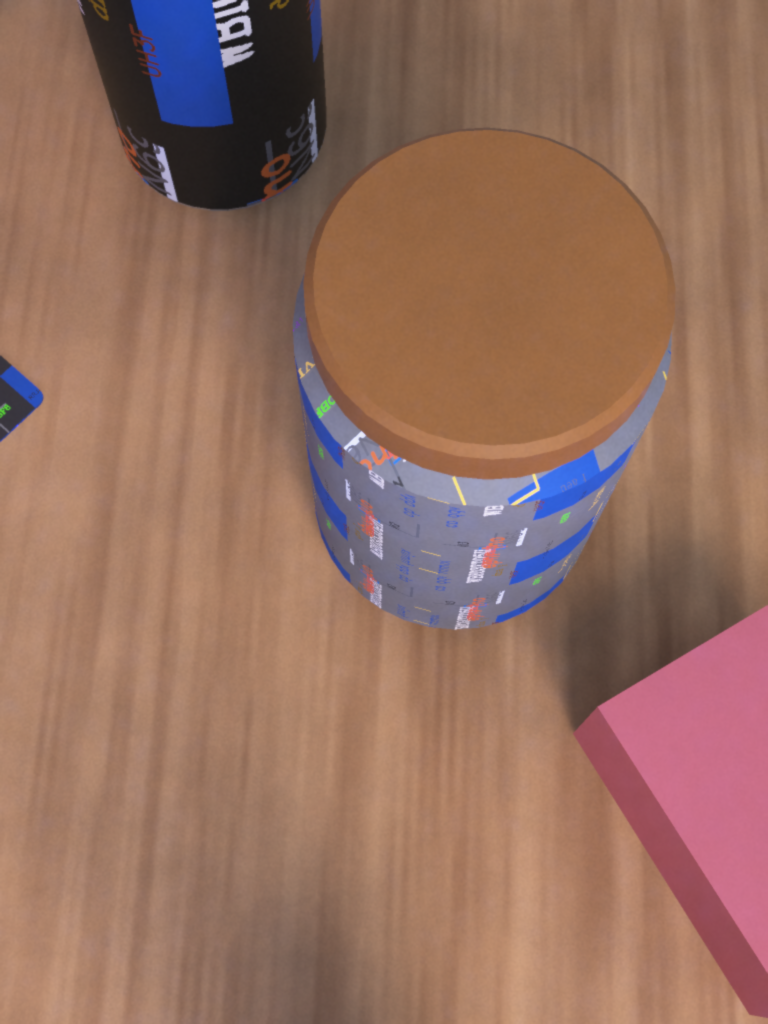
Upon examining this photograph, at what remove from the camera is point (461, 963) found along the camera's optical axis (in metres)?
0.333

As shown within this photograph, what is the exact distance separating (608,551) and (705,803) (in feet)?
0.285

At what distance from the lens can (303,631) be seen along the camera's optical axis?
14.22 inches

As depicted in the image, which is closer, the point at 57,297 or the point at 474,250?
the point at 474,250

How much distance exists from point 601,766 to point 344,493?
0.111 meters

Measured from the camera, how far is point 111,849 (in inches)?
13.45

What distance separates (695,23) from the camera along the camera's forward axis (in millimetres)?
429

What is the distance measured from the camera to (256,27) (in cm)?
32.8

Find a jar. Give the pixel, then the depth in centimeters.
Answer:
(476,368), 24.5 centimeters

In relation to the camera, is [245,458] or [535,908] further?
[245,458]

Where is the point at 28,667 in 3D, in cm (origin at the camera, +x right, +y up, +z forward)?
(-9.9, -4.3, 35.7)

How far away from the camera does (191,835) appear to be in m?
0.343

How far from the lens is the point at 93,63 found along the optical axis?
1.386 ft

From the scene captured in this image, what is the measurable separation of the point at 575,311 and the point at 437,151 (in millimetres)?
45

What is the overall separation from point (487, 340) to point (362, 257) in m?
0.030

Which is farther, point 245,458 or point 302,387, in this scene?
point 245,458

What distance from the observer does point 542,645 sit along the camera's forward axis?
360 millimetres

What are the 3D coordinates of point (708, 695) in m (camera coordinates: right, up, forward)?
(0.080, -0.045, 0.315)
